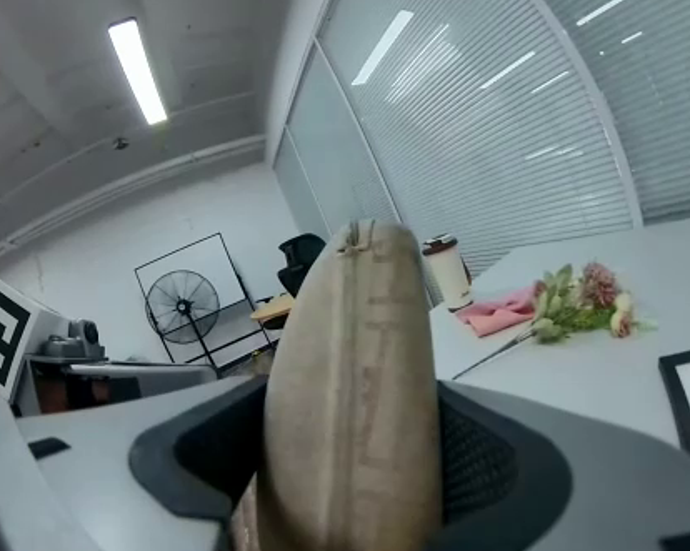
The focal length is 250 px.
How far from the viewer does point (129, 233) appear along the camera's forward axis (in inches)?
105.60

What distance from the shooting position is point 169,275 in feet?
8.199

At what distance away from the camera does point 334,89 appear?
4.586 ft

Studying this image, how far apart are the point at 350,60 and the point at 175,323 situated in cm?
296.8

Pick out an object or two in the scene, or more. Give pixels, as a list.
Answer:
- tan glasses case (350,446)

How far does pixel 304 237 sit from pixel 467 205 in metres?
0.857

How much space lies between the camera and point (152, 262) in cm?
261.0

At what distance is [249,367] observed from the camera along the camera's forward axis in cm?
290.9

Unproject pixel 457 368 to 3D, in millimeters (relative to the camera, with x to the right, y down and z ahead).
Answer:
(190, 161, 396)

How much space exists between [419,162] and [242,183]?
287.6 cm

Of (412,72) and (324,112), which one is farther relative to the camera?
(324,112)

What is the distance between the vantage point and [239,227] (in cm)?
319.7

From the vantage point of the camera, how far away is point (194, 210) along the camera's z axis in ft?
9.851

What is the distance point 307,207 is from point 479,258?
81.89 inches

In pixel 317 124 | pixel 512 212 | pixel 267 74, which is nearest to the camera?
pixel 512 212

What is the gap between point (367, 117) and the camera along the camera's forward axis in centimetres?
127.6

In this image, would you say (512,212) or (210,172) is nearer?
(512,212)

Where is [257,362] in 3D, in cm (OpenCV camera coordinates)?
(-108.7, 109.4, 297.7)
